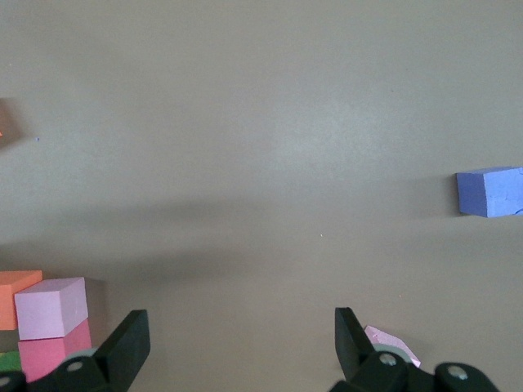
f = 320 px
How far does the pink block @ (41, 355) lie from the point of view of this shot?
a: 42 cm b: 23 cm c: 13 cm
Answer:
a
Distance of the purple block @ (51, 308) from the gripper fingertips?
a: 37 cm b: 13 cm c: 26 cm d: 18 cm
Answer:
a
How much lateral travel brings the tool tip in line with the pink block @ (41, 355)?
a: right by 28 cm b: left by 28 cm
Answer:
b
